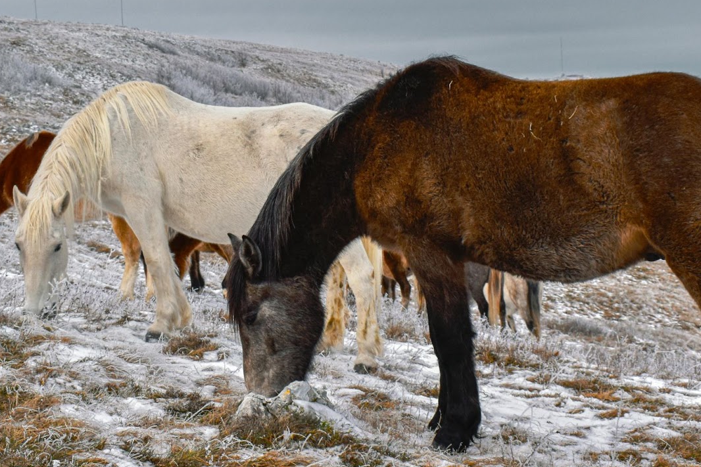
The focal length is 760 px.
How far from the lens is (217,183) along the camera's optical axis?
276 inches

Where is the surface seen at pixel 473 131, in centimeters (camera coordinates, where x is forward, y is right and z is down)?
(449, 72, -60)

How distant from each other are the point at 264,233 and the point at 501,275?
7.61 metres

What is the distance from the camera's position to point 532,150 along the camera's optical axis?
4239mm

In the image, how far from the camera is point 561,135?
418 cm

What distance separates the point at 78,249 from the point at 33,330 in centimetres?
709

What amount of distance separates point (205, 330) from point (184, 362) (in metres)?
1.29

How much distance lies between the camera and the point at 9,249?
431 inches

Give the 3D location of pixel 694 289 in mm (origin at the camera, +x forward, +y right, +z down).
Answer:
(3933, 1727, 280)

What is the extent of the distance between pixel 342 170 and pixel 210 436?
1.89 meters

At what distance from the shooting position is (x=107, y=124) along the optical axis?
23.1 feet

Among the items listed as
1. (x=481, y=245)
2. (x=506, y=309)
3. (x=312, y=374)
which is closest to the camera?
(x=481, y=245)

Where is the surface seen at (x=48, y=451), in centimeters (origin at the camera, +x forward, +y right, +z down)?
(335, -133, 96)

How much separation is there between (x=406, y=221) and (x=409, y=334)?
4290 millimetres

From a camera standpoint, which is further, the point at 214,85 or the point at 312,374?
the point at 214,85

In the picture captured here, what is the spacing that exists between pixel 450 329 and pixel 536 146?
120 centimetres

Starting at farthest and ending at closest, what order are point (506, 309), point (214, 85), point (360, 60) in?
point (360, 60) → point (214, 85) → point (506, 309)

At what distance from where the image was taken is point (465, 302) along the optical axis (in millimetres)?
4645

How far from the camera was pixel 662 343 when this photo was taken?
1309 cm

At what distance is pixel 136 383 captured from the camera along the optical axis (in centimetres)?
496

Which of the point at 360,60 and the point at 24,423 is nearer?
the point at 24,423

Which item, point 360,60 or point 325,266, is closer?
point 325,266

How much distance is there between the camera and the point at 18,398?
4199 mm
